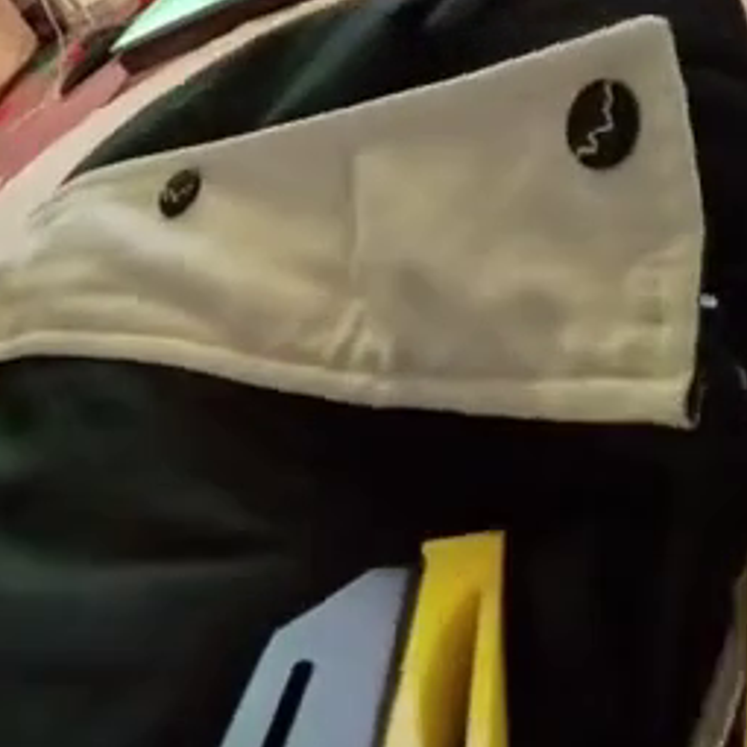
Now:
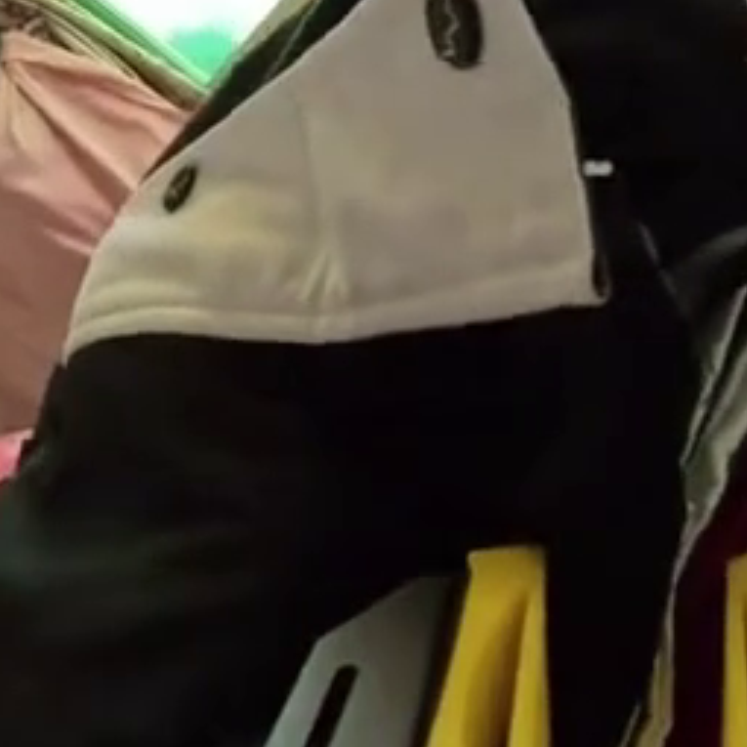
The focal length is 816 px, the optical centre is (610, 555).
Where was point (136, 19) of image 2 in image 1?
out of view
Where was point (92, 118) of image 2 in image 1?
out of view
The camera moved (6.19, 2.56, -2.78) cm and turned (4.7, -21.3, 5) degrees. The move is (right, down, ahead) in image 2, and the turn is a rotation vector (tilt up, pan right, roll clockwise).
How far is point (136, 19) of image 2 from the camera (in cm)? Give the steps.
Same point in image 1: out of view, so can't triangulate
Estimated depth ~ 163.6 cm
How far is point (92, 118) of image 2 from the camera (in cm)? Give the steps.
Same point in image 1: out of view, so can't triangulate
Estimated depth ~ 156.6 cm
